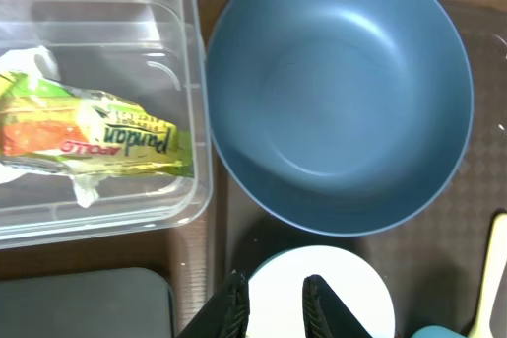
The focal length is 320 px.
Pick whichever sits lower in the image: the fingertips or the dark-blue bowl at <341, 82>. the fingertips
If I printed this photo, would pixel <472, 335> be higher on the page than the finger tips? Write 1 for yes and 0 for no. 0
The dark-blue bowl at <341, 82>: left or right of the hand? right
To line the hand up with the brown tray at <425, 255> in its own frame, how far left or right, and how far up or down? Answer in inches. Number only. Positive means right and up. [5.4, -4.7]
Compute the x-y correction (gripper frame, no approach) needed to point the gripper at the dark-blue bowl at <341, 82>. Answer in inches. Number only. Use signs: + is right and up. [2.3, 1.0]
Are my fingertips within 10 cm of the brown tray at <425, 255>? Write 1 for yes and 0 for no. 0
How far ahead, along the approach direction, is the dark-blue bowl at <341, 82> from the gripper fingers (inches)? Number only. 8.4
